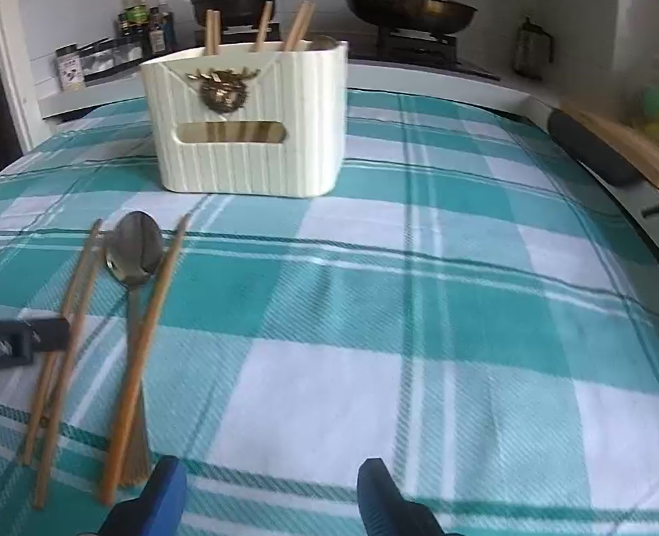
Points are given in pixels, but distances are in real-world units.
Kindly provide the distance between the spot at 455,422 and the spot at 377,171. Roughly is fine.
11 in

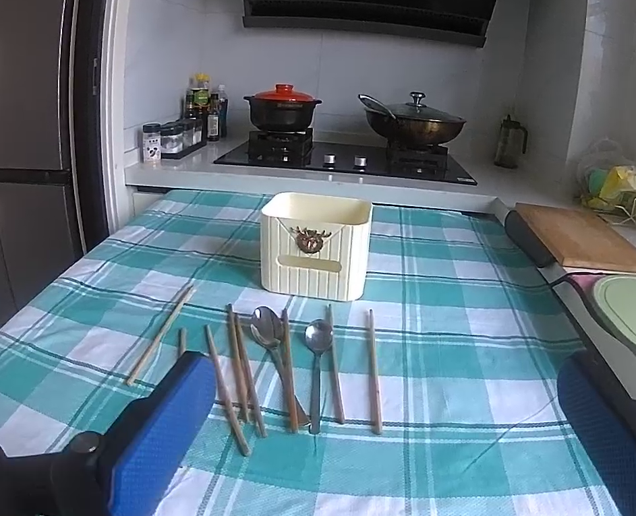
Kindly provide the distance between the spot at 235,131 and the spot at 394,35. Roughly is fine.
29 in

